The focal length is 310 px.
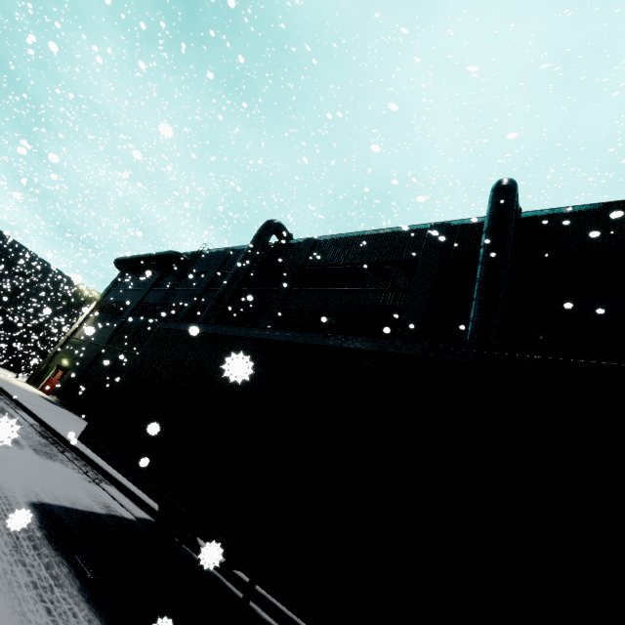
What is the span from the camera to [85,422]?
18.8m

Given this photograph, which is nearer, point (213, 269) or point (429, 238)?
point (429, 238)

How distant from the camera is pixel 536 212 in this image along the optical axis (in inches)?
523

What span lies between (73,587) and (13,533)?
4.66 ft

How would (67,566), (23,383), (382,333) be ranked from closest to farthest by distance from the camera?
(67,566)
(382,333)
(23,383)

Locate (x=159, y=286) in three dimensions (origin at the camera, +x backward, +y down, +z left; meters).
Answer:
(-27.42, -2.27, 13.41)

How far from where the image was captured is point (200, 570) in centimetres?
588

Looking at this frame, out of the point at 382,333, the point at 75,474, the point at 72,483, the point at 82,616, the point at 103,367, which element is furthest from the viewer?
the point at 103,367

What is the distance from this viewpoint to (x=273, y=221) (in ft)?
69.1

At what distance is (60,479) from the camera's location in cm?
764

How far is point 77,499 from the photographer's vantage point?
685 cm

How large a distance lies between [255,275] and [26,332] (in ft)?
154

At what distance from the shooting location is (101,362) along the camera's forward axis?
23.7 meters

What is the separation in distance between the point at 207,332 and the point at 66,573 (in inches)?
150

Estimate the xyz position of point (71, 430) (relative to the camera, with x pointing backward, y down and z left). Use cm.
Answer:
(-1367, 515, 1053)

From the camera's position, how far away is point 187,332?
6512 mm

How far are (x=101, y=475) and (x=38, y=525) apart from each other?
4956 mm

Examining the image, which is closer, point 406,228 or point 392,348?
point 392,348

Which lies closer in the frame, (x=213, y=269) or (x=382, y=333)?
(x=382, y=333)

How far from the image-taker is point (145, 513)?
7734mm

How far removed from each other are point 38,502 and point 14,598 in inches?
128

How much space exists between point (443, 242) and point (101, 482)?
1561 cm

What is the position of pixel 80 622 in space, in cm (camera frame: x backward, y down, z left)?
(-335, 332, 249)
